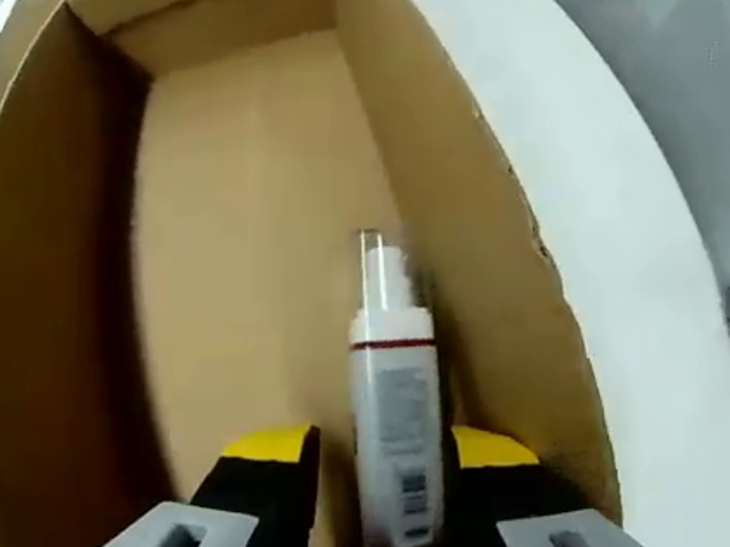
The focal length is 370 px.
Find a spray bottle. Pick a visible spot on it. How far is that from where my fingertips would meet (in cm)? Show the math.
Where the fingertips would meet: at (373, 400), depth ≈ 12.4 cm
Spray bottle: at (395, 374), depth ≈ 10.0 cm
Forward = object depth − fingertip depth = 10.0 − 12.4 = -2.4 cm
Right of the fingertips ≈ 0.7 cm
Down from the fingertips ≈ -1.8 cm
Straight-line distance = √(forward² + right² + down²) = √((-2.4)² + 0.7² + (-1.8)²) = 3.1 cm
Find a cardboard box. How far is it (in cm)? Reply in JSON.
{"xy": [192, 125], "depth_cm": 17.3}
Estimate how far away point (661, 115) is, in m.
0.202
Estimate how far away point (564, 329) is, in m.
0.069
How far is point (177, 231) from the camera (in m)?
0.154
